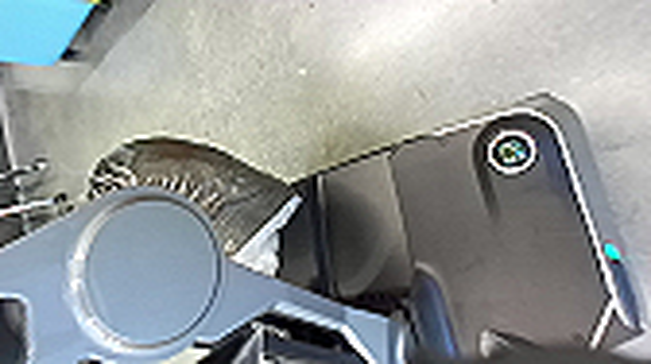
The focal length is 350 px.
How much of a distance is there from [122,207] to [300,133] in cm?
76.7

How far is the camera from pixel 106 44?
1.672 meters

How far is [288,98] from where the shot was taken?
3.328 feet

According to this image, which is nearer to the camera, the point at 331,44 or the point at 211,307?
the point at 211,307

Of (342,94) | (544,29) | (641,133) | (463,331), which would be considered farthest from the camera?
(342,94)

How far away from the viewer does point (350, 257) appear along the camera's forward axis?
0.641 meters

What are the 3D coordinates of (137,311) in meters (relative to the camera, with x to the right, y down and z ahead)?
(-0.133, 0.092, 0.247)

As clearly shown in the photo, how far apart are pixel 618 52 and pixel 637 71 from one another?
44mm

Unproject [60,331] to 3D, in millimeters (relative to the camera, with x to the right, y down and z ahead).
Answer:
(-173, 97, 227)

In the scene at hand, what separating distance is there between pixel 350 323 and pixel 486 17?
642 mm

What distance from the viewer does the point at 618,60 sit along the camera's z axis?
586mm

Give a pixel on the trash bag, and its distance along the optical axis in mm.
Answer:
(195, 183), 479 mm

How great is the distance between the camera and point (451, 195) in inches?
19.48

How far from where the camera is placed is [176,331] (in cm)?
26.2

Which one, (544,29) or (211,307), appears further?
(544,29)

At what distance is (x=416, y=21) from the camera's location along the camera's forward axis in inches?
30.58

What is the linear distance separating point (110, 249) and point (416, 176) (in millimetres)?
409

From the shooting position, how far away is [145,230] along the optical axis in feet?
0.858
